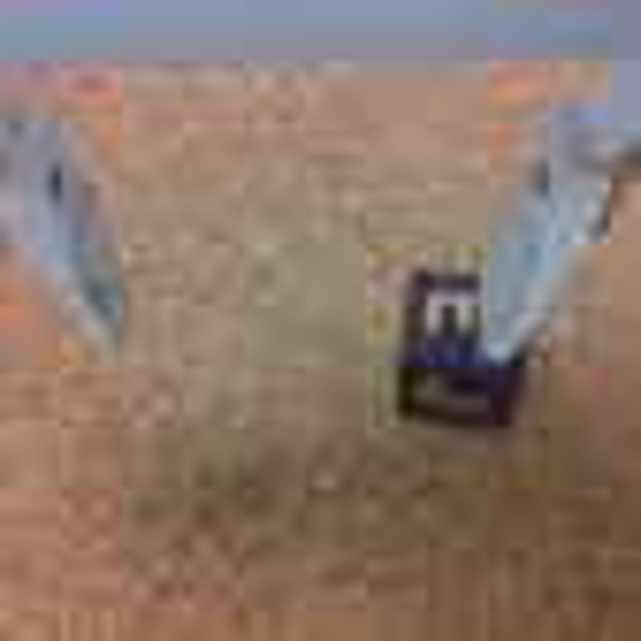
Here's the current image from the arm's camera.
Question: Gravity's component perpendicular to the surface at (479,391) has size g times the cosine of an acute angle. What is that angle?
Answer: 87 deg

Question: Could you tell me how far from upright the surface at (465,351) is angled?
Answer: 81 deg

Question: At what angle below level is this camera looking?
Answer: 55 deg

